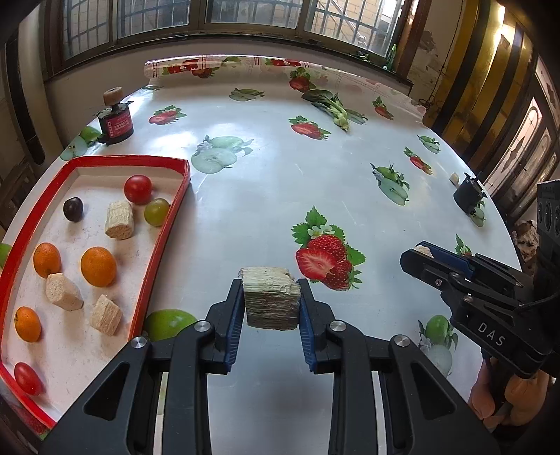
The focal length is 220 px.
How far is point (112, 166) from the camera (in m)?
0.22
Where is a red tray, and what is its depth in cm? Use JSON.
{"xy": [164, 238], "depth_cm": 16.9}
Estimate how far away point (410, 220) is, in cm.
25.9
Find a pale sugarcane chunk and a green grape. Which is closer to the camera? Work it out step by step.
Pale sugarcane chunk: pixel (271, 300), depth ≈ 9.8 cm
Green grape: pixel (155, 211), depth ≈ 18.3 cm
Compare the depths: 9.8 < 18.3
Answer: pale sugarcane chunk
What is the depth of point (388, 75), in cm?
93.4
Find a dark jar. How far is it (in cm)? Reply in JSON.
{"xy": [116, 120], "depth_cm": 24.8}
